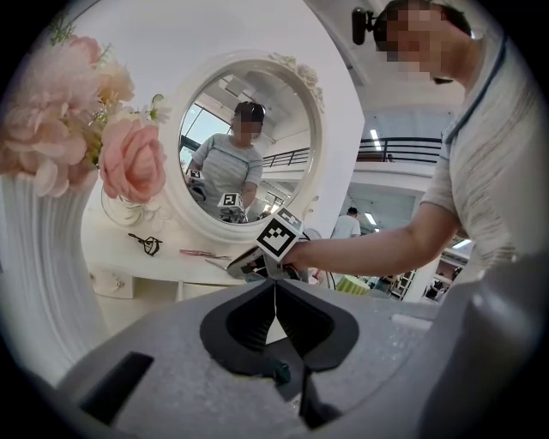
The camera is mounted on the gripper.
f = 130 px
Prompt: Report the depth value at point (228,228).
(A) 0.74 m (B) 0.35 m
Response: B

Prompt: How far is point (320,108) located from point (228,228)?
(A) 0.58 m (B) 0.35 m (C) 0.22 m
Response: A

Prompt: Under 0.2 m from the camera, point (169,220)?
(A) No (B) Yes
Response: A

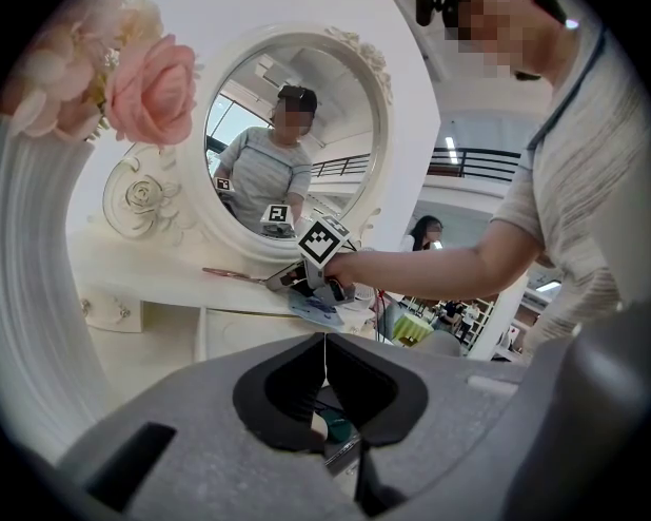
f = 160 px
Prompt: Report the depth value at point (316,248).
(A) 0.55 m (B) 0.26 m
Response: B

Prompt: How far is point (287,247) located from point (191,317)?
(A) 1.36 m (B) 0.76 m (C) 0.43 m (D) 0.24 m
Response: D

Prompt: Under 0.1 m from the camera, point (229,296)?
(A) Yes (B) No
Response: B

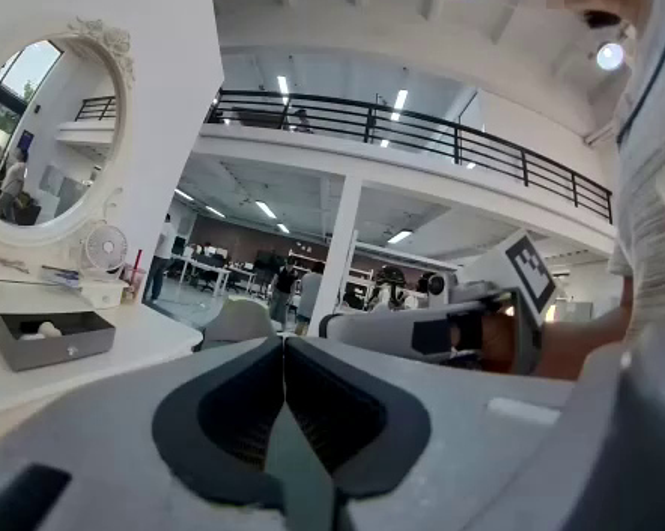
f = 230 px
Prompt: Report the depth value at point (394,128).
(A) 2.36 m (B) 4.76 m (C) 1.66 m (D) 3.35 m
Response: D

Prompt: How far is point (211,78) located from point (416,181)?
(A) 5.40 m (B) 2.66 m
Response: B

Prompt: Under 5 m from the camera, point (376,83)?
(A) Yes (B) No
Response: A

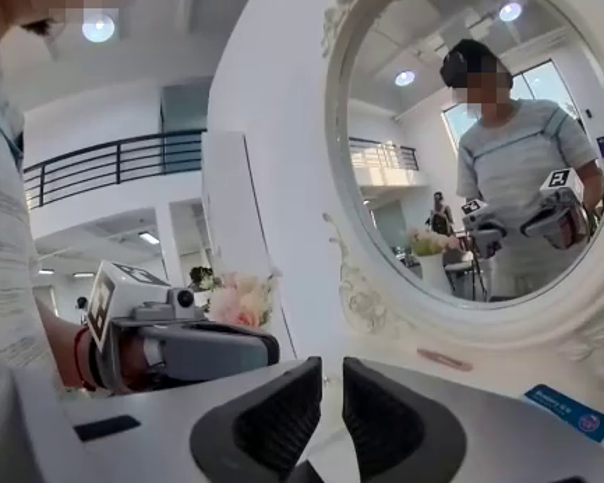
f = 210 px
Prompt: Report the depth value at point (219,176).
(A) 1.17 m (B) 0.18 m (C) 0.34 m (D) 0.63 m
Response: A

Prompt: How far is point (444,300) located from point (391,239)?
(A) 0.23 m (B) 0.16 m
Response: B

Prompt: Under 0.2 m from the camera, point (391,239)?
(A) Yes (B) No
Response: B

